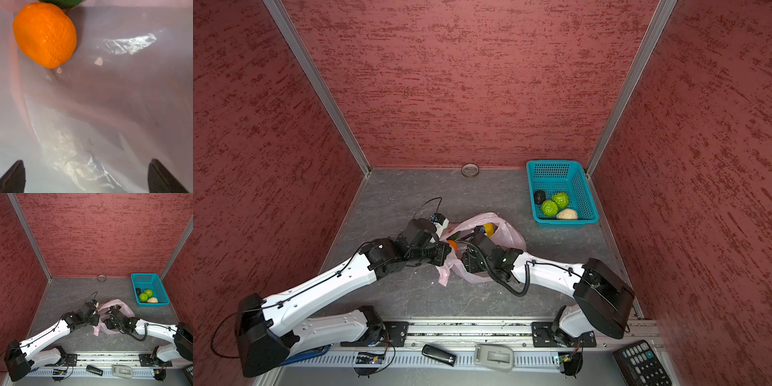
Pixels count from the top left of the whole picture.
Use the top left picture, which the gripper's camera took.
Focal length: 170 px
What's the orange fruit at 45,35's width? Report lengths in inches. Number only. 2.4
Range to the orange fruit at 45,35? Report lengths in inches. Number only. 5.8
